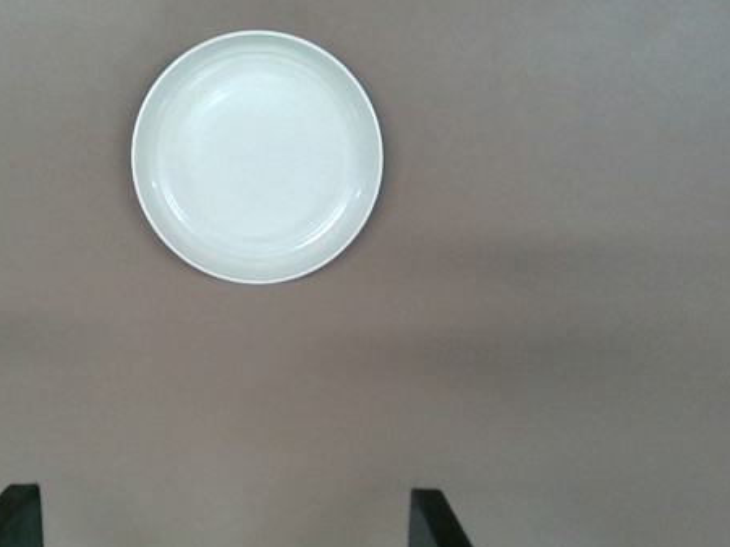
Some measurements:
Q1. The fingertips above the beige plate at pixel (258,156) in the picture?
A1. no

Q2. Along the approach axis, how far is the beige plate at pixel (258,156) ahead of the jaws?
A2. approximately 14.4 inches

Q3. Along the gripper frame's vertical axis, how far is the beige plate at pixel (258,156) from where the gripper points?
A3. 4.5 inches up

